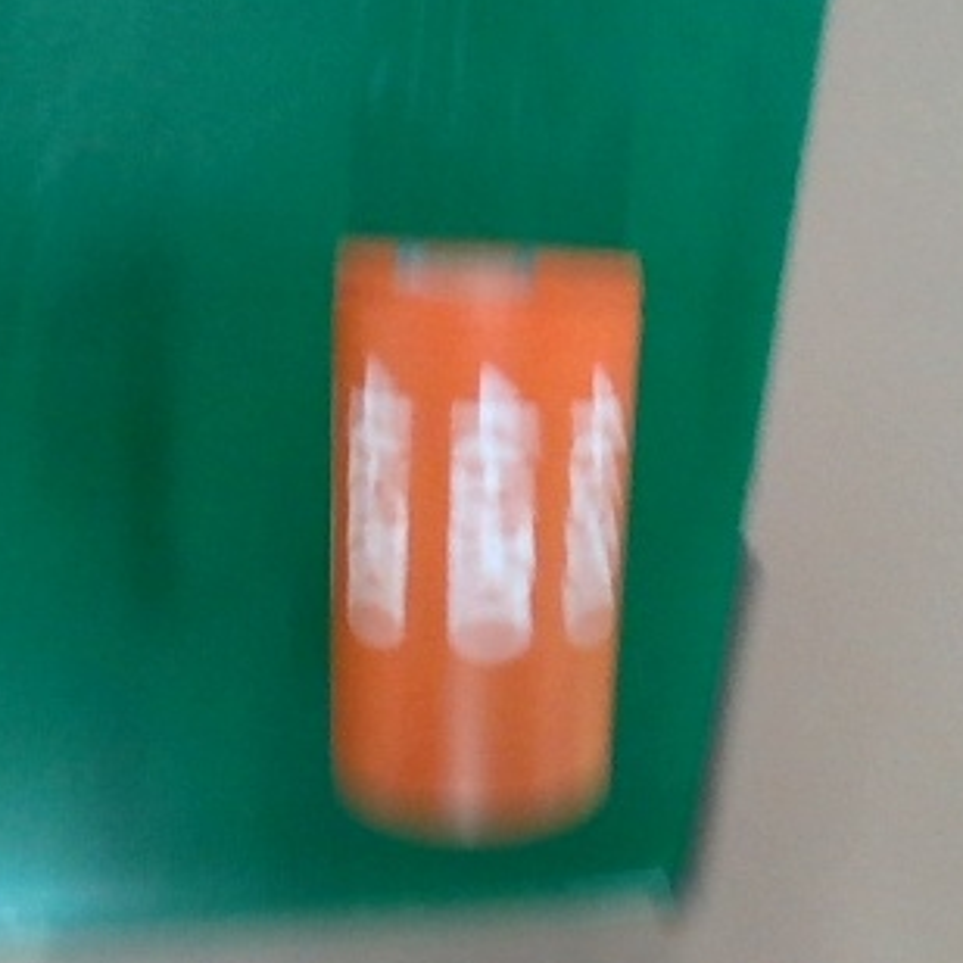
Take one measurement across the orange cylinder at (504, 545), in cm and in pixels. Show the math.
Physical size ≈ 4.6 cm
Opposite edges: (334, 537), (621, 551)
Size in pixels = √((621 − 334)² + (551 − 537)²) = 287 px
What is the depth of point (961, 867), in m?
0.359
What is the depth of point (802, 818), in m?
0.336
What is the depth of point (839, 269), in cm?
29.1
